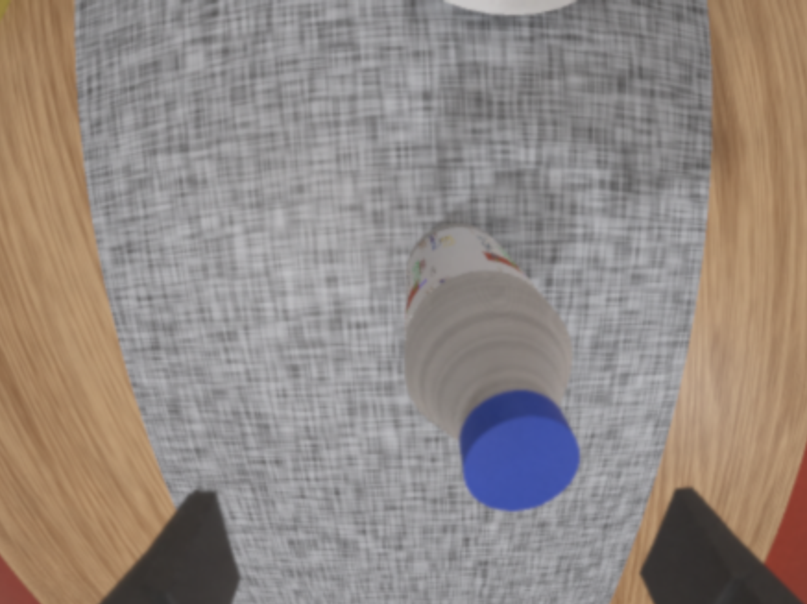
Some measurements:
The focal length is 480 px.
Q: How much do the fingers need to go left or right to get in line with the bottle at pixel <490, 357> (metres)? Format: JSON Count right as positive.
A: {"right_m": 0.015}
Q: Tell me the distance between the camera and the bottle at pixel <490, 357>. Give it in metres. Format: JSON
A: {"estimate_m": 0.133}
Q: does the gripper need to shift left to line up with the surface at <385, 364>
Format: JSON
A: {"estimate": true}
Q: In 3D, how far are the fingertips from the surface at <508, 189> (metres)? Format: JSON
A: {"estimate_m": 0.223}
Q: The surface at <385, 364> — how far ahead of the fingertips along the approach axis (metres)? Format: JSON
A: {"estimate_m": 0.214}
